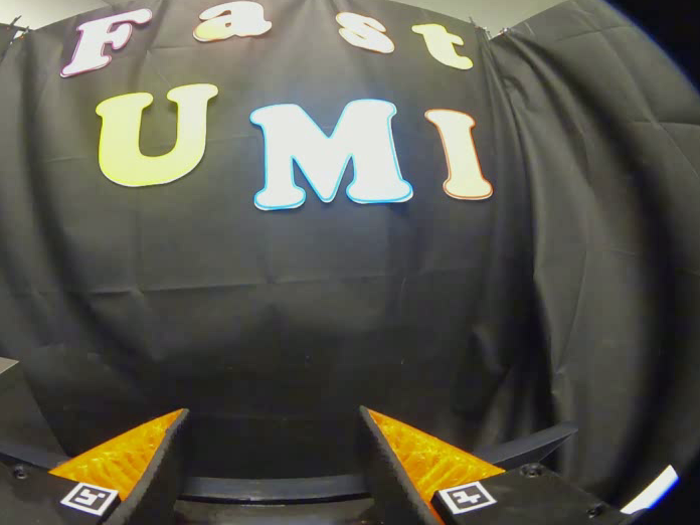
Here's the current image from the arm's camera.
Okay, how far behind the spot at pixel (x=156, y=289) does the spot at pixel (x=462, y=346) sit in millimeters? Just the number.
199
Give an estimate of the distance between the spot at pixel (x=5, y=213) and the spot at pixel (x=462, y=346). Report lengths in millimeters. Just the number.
1316
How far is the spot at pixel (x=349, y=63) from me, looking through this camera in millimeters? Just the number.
747
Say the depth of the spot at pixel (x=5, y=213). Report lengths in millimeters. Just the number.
488
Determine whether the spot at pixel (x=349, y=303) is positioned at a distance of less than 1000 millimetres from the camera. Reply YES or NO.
YES.
